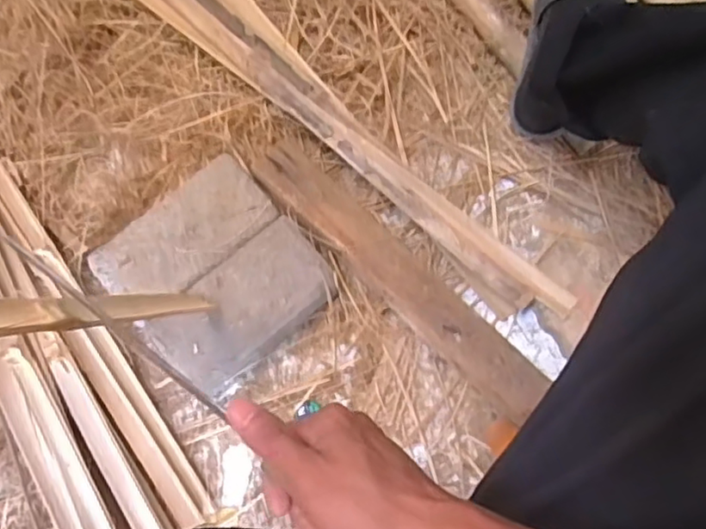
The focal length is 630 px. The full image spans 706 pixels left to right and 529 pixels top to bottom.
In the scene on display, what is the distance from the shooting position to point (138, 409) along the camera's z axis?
730mm

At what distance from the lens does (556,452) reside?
0.375 meters

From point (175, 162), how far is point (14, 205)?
193mm

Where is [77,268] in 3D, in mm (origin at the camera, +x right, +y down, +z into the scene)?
(-327, 5, 751)

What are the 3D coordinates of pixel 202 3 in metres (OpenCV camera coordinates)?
(-0.184, -0.322, 0.771)

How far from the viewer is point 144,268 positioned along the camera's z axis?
2.394 ft

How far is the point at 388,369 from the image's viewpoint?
2.425 feet

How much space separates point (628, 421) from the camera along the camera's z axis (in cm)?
35.0

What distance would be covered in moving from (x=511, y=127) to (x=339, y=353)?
0.362 m

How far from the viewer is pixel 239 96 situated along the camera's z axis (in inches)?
31.18

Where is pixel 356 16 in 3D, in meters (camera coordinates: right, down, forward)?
(0.005, -0.323, 0.816)

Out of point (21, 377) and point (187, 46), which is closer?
point (21, 377)

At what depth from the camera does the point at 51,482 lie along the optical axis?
26.93 inches

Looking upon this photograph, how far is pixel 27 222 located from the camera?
2.445 feet

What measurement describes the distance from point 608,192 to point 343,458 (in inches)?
23.84

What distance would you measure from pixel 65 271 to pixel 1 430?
19.4 centimetres

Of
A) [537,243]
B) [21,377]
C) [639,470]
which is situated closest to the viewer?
[639,470]

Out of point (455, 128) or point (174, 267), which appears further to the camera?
point (455, 128)

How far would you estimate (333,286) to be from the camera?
0.716 meters

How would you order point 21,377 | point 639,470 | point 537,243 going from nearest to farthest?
point 639,470 → point 21,377 → point 537,243

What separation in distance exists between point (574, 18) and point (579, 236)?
1.064 feet

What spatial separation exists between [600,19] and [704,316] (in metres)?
0.282

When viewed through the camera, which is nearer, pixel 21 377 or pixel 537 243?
pixel 21 377
